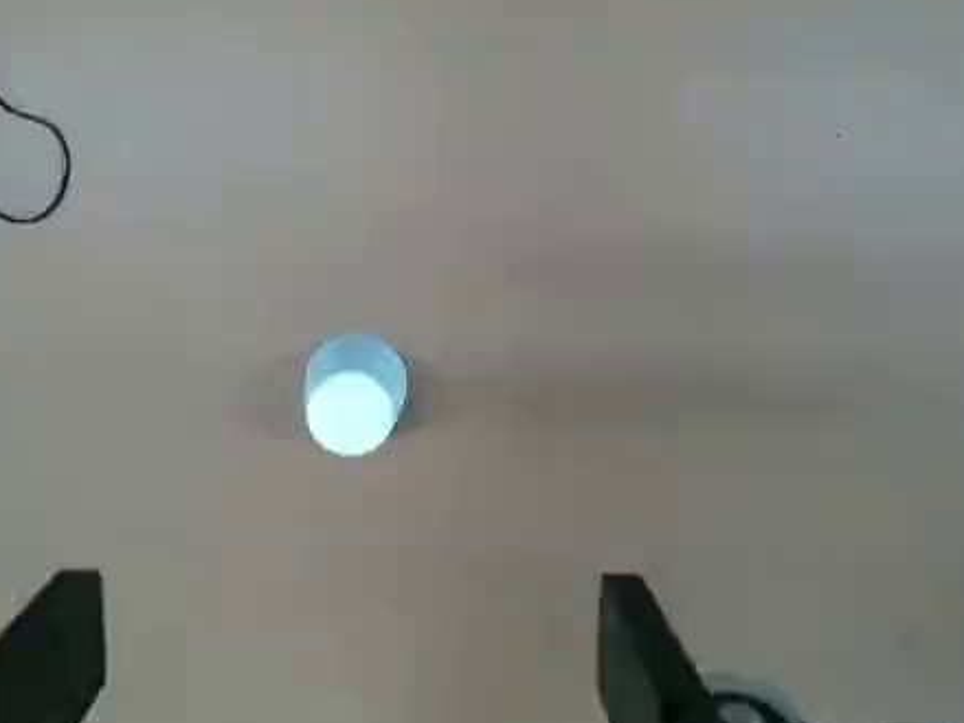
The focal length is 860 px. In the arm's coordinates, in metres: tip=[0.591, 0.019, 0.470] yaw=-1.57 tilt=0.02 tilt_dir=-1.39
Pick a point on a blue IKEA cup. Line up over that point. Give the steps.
Blue IKEA cup: at (354, 398)
Spot straight below the gripper: (386, 300)
Gap right in the picture ≈ -0.019 m
Gap up in the picture ≈ -0.055 m
Picture right, in the arm's axes = (cos(yaw), sin(yaw)) = (cos(-1.57), sin(-1.57)) = (0.001, -1.000)
Picture up, in the arm's axes = (-sin(yaw), cos(yaw)) = (1.000, 0.001)
Move = gap right × picture right + gap up × picture up = -0.019 × (0.001, -1.000) + (-0.055) × (1.000, 0.001) = (-0.055, 0.019) m
New position = tip + move = (0.591, 0.019) + (-0.055, 0.019) = (0.536, 0.038) m
Length of the move = √((-0.055)² + 0.019²) = 0.058 m
Lined up before moving (within 0.02 m)? 0.058 ≥ 0.02, so no
